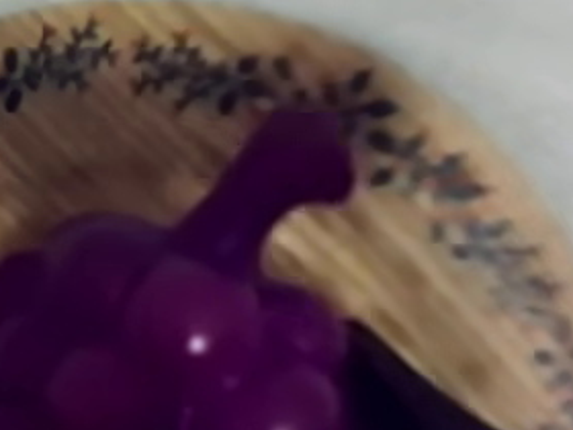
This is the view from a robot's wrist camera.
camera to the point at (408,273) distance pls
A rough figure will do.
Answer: 24cm.
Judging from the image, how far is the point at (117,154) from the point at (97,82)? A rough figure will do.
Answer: 2cm.
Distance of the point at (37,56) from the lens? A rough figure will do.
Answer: 23cm.
